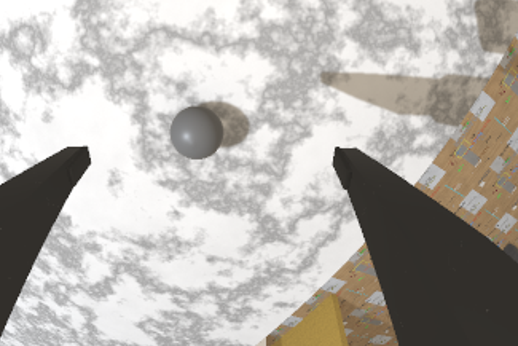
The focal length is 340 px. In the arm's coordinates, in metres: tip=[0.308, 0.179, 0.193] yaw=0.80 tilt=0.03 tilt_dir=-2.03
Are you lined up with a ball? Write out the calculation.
Ball: at (196, 133)
Where the gripper would land: (229, 54)
Gap right in the image ≈ -0.023 m
Gap up in the image ≈ -0.050 m
Image right, in the arm's axes = (cos(yaw), sin(yaw)) = (cos(0.80), sin(0.80)) = (0.697, 0.717)
Image up, in the arm's axes = (-sin(yaw), cos(yaw)) = (-0.717, 0.697)
Move = gap right × image right + gap up × image up = -0.023 × (0.697, 0.717) + (-0.050) × (-0.717, 0.697) = (0.020, -0.051) m
Target = tip + move = (0.308, 0.179) + (0.020, -0.051) = (0.328, 0.128) m
Length of the move = √(0.020² + (-0.051)²) = 0.055 m
Lined up (within 0.02 m)? 0.055 ≥ 0.02, so no
